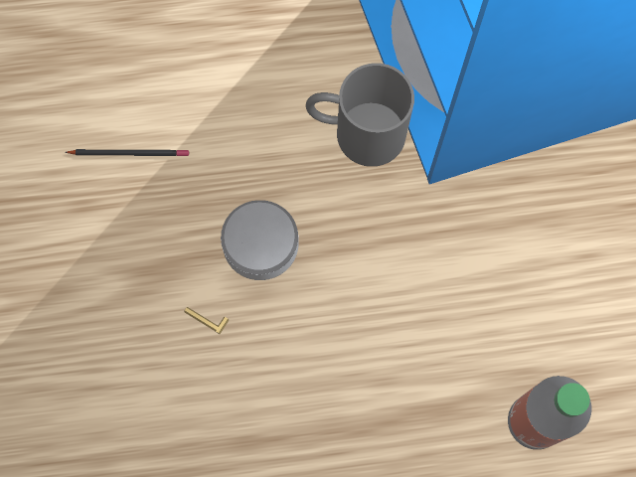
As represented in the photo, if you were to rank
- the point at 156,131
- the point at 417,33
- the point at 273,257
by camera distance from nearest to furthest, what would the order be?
the point at 417,33 → the point at 273,257 → the point at 156,131

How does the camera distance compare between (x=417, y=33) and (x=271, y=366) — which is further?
(x=271, y=366)

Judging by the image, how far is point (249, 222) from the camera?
3.872 feet

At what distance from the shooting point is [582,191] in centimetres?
123.0

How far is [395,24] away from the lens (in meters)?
1.260

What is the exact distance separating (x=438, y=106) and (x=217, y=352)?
1.227ft

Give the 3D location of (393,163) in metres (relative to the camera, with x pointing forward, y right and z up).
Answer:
(1.238, 0.086, 0.086)

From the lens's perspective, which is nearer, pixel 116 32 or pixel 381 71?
pixel 381 71

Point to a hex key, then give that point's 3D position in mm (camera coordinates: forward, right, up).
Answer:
(207, 321), at (1178, -121, -91)

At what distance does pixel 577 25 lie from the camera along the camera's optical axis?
0.927m

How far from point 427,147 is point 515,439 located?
341mm

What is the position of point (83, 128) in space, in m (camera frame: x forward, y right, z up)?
(1.247, -0.271, 0.127)

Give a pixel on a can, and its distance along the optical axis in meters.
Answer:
[259, 239], 1.175 meters

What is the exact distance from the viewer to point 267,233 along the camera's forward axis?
1.177 meters

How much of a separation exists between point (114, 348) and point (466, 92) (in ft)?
1.561

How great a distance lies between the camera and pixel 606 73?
1.069 m

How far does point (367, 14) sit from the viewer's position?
1.283 metres

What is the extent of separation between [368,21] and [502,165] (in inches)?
9.27

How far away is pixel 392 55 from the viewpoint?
1.269 meters
